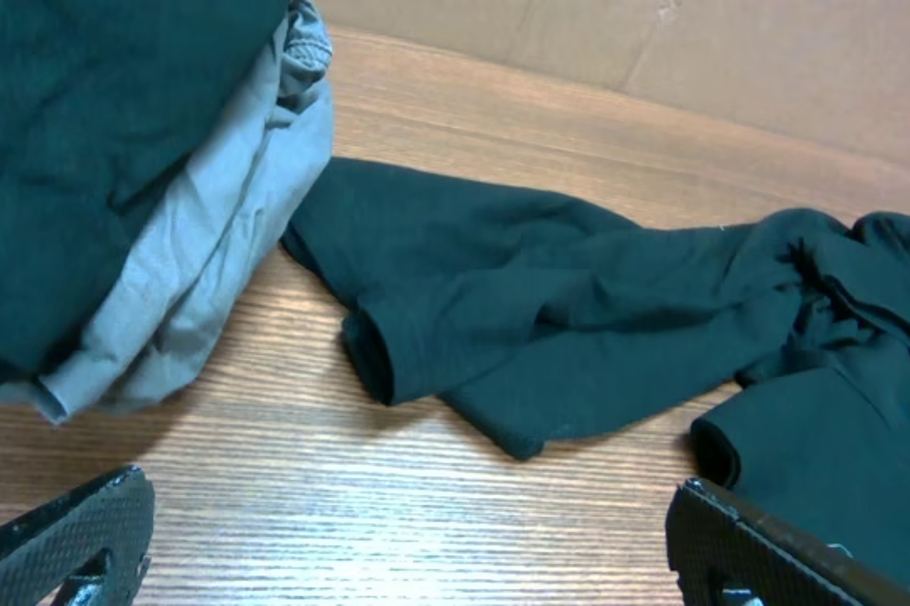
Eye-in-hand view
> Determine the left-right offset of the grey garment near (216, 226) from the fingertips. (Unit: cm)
Left: 6.8 cm
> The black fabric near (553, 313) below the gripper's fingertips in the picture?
Nope
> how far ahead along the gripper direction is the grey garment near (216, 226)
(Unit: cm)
11.1 cm
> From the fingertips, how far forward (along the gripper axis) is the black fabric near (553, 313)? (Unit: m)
0.205 m
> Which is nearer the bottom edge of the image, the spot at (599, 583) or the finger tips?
The spot at (599, 583)
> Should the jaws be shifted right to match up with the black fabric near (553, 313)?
Yep
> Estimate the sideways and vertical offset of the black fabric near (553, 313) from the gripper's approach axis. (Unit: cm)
Right: 7.9 cm, down: 6.9 cm
